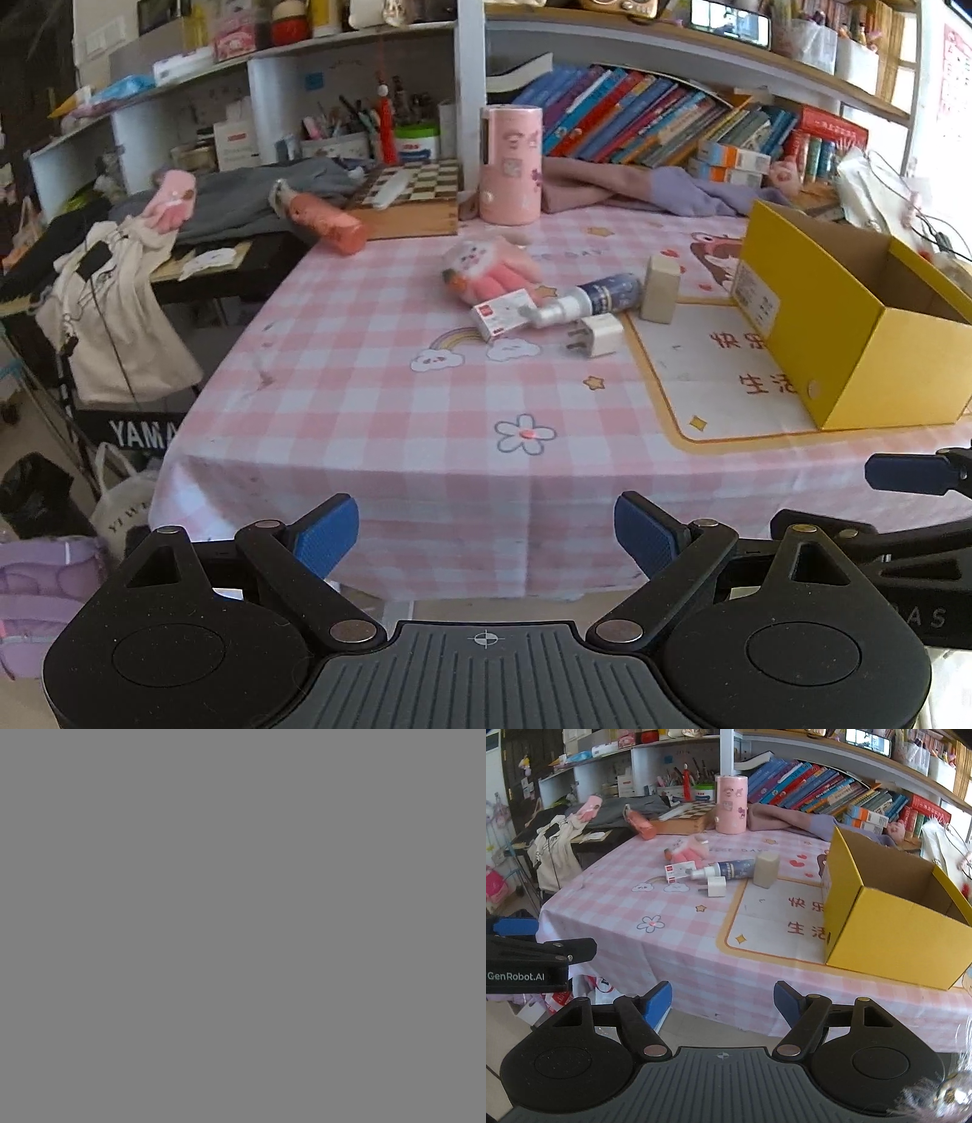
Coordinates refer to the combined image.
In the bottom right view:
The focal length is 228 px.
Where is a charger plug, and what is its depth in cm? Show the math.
Pixel: (715, 886)
Edges: (712, 876), (712, 896)
Span in pixels = 896 - 876 = 20 px
Physical span ≈ 3.2 cm
Depth = focal length × physical span / span in pixels = 228 × 3.2 / 20 = 36.5 cm
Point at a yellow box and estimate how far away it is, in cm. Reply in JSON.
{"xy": [890, 922], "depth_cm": 18.7}
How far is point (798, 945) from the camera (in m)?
0.28
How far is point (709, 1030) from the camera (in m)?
0.92
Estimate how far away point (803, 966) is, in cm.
25.7
